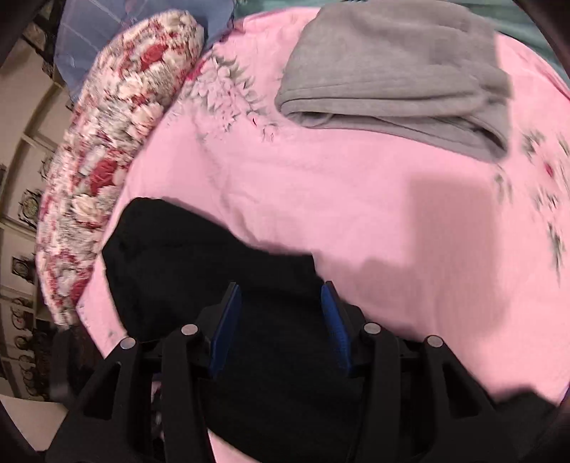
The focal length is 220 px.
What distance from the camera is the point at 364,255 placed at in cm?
16.8

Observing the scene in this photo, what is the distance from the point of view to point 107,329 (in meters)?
0.258

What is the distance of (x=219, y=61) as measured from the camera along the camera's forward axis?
0.317m

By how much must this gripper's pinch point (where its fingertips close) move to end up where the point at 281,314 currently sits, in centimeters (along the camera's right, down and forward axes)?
(-0.2, 2.5, 2.7)

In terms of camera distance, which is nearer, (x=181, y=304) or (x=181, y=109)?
(x=181, y=304)

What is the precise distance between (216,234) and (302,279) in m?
0.095

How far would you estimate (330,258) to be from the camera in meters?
0.178

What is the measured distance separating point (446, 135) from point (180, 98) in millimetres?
443

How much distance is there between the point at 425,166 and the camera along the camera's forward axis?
0.534ft

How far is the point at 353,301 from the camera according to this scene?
0.162 metres

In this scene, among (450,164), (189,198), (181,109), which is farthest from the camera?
(181,109)

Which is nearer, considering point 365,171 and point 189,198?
point 365,171

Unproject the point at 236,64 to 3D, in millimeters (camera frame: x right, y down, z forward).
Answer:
(-80, -288, 289)

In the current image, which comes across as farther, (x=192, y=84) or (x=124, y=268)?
(x=192, y=84)

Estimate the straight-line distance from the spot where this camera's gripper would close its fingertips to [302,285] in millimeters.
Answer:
36

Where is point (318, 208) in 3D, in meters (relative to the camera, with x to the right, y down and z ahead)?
(0.032, -0.022, 0.194)

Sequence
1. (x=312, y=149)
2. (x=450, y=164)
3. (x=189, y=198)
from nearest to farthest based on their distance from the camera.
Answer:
(x=450, y=164), (x=312, y=149), (x=189, y=198)

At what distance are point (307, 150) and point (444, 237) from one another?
0.507 ft

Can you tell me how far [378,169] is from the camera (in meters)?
0.180

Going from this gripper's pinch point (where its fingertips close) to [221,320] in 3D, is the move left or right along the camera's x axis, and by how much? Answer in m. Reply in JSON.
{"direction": "left", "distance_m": 0.026}

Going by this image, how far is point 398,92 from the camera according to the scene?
0.417ft

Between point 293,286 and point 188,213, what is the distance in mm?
138

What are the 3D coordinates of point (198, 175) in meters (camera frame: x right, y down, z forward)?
(-0.111, -0.075, 0.266)

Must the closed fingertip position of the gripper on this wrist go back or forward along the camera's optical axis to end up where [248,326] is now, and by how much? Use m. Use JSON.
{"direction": "forward", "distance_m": 0.027}

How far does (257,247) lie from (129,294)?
0.176m

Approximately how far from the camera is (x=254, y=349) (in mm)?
151

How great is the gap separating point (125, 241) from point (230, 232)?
16.3 centimetres
